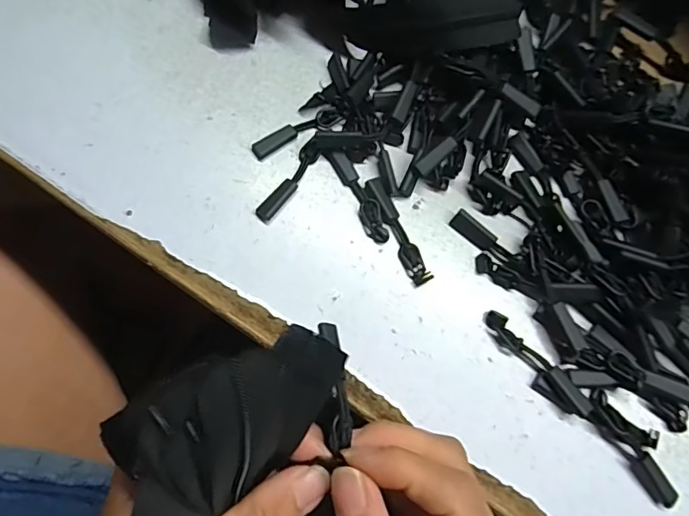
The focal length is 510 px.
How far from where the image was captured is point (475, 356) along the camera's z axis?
9.86 inches

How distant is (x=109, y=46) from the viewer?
0.872 feet

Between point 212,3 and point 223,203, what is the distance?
0.12 metres

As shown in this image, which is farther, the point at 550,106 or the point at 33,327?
the point at 33,327

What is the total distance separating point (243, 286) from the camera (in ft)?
0.80

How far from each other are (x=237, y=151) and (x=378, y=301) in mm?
106

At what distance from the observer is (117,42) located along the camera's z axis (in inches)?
10.50

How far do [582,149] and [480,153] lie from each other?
0.05 m

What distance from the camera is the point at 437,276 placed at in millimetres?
259

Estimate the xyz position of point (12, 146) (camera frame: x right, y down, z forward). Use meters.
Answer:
(-0.170, -0.057, 0.248)

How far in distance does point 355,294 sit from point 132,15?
0.20 meters

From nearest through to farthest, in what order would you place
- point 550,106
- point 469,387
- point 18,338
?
point 469,387 → point 550,106 → point 18,338

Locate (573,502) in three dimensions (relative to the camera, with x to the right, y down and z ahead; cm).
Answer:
(10.2, 10.9, 24.0)

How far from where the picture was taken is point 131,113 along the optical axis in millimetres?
259

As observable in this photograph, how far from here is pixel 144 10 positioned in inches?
10.76

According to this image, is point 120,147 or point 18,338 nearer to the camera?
point 120,147

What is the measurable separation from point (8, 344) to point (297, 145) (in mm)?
278

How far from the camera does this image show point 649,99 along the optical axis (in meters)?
0.27

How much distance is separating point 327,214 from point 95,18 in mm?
172

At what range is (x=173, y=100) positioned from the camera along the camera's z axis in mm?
263

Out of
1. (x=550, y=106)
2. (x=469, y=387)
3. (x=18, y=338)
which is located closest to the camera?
(x=469, y=387)

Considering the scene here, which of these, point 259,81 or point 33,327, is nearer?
point 259,81

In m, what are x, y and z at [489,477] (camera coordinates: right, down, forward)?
(0.064, 0.098, 0.238)
